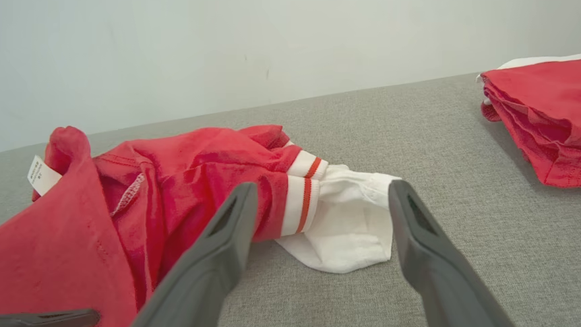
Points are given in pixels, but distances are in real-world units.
Question: what is distance between point column 106, row 181 and point column 400, row 89
No need to be exact. Spell it out.
Answer: thirty-six centimetres

Question: distance from camera to point column 2, row 305? No need to be exact. Spell it out.
Answer: nineteen centimetres

Question: Taking depth into account, what's the distance between point column 2, row 305 and point column 32, row 251? No need to be exact. Spell it out.
Answer: three centimetres

Question: Could you estimate how far point column 20, row 117 is from the camera? No need to be exact. Spell it out.
Answer: seventy-seven centimetres

Question: Which lies at the greater depth: point column 563, row 292 or point column 106, row 181?
Answer: point column 106, row 181

Question: Is point column 32, row 251 at less than 30 centimetres from the camera? Yes or no?
Answer: yes

Question: How far from the camera would you say point column 55, row 252 is? No need to be exact. Spell it out.
Answer: twenty centimetres

Question: What is the depth value of point column 400, row 89? No need to be exact. Spell it out.
Answer: forty-three centimetres

